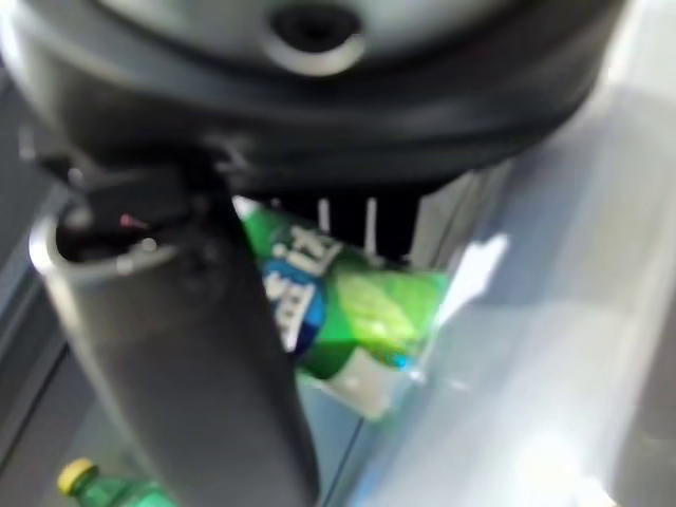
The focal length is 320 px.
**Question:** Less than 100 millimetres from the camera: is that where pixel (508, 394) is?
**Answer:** Yes

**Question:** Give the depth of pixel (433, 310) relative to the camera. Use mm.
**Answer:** Roughly 77 millimetres

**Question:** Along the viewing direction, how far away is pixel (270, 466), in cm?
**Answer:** Roughly 6.4 centimetres

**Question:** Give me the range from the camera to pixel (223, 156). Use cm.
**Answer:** Roughly 5.7 centimetres

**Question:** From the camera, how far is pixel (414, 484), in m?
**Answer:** Roughly 0.065 metres

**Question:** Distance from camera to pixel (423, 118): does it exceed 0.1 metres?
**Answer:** No

